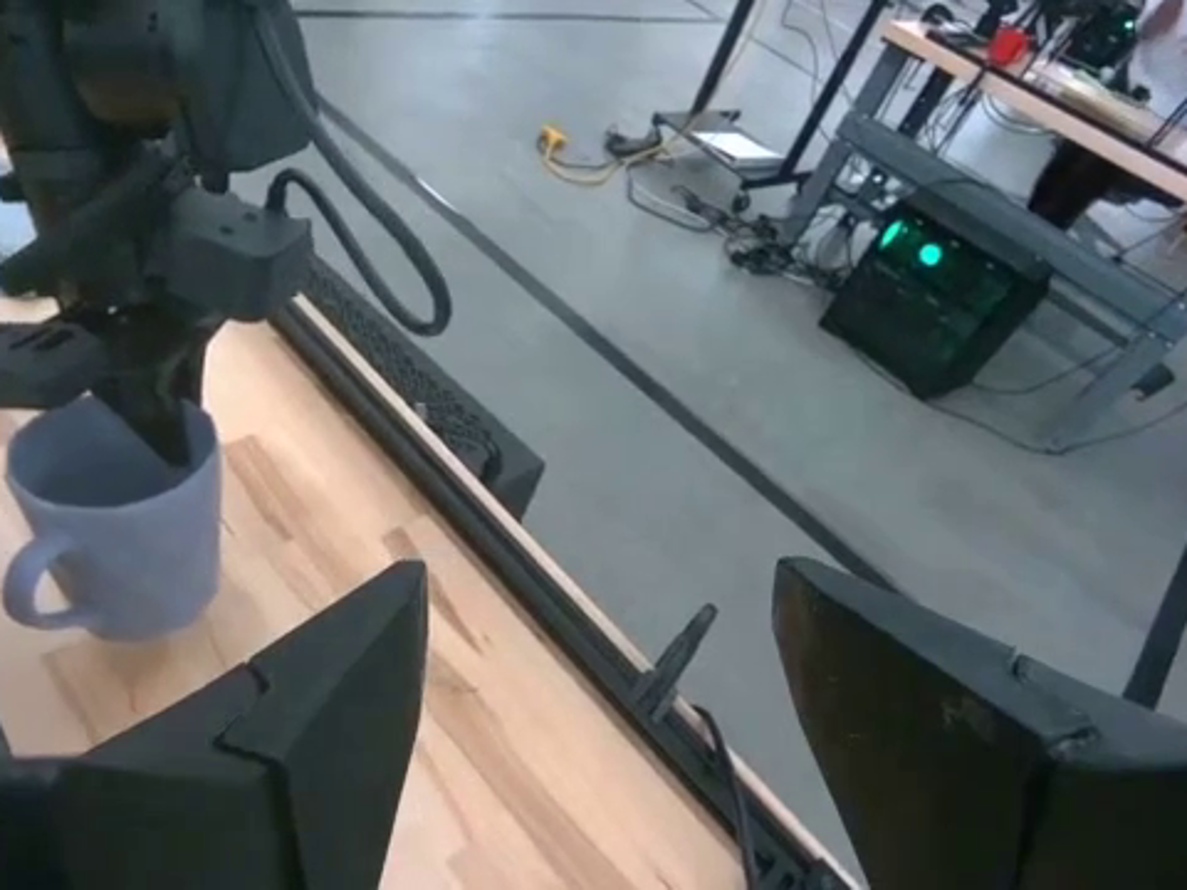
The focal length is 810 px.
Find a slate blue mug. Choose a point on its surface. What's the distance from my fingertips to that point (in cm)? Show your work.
Where the fingertips would meet: pixel (601, 585), depth ≈ 10.9 cm
Slate blue mug: pixel (72, 443), depth ≈ 37.3 cm
Forward = object depth − fingertip depth = 37.3 − 10.9 = 26.4 cm
Right of the fingertips ≈ -22.2 cm
Down from the fingertips ≈ -2.1 cm
Straight-line distance = √(forward² + right² + down²) = √(26.4² + (-22.2)² + (-2.1)²) = 34.6 cm
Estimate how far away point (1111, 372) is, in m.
2.41
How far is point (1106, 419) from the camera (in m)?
2.81
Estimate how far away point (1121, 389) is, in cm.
241.3
